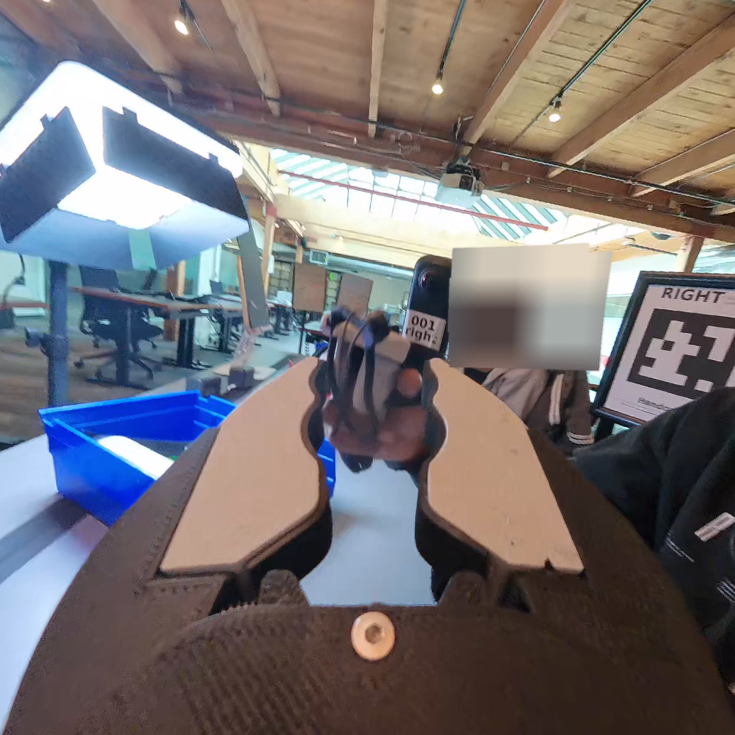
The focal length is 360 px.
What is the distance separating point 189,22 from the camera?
3836mm

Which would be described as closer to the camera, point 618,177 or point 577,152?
point 577,152

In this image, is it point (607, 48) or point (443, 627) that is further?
point (607, 48)

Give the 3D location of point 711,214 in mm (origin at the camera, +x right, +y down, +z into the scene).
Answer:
(4662, -2025, 4932)

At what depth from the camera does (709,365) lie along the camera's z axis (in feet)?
2.074

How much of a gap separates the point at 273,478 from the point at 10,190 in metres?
0.608

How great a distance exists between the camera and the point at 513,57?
3348mm

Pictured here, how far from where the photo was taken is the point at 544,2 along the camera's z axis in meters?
2.817

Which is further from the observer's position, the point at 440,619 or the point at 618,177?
the point at 618,177

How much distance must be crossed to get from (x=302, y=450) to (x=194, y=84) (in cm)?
574.7

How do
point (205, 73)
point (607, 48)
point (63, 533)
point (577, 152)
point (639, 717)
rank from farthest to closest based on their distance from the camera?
1. point (205, 73)
2. point (577, 152)
3. point (607, 48)
4. point (63, 533)
5. point (639, 717)

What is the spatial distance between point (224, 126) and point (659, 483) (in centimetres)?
601.7

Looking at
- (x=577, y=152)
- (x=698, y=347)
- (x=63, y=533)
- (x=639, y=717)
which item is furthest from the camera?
(x=577, y=152)

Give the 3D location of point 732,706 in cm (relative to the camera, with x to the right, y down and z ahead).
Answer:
(26.3, 24.6, 24.0)

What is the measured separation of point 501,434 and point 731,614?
35.1 centimetres

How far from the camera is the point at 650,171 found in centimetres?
458.3

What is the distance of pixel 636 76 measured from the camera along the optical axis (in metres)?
3.351

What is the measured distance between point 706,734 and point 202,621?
0.222 ft

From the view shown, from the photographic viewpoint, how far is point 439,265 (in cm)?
31.8

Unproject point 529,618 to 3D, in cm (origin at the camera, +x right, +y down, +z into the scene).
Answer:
(2.4, 3.7, 5.0)

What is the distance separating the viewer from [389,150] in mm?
4992

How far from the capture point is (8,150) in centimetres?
44.4

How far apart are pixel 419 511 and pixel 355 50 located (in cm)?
480.5
